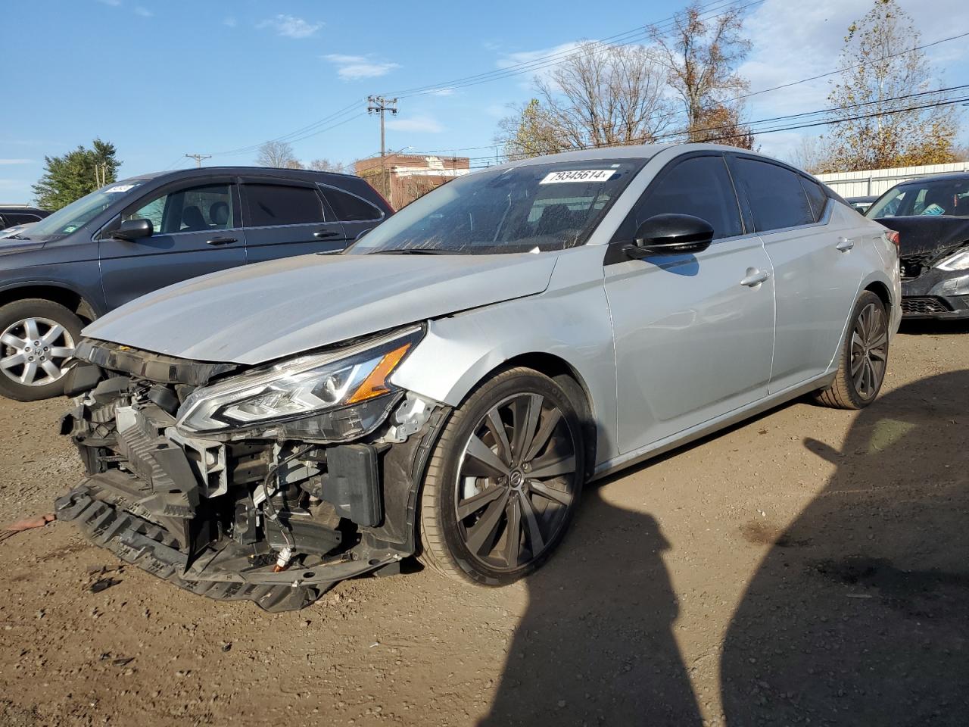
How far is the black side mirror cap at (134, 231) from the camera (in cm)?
585.5
